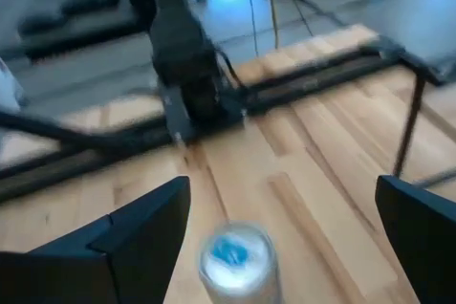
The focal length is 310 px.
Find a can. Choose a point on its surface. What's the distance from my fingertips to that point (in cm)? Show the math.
Where the fingertips would meet: pixel (287, 187), depth: about 10.9 cm
Can: pixel (237, 260), depth: about 19.9 cm
Ahead = object depth - fingertip depth = 19.9 - 10.9 = 9.0 cm
Right of the fingertips: about -2.3 cm
Down from the fingertips: about 6.2 cm
Total distance = sqrt(ahead^2 + right^2 + down^2) = sqrt(9.0^2 + (-2.3)^2 + 6.2^2) = 11.2 cm
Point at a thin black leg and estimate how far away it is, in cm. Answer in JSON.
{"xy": [399, 163], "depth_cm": 32.5}
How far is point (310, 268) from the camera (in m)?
0.321
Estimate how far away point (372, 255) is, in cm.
32.2
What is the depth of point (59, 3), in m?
0.825
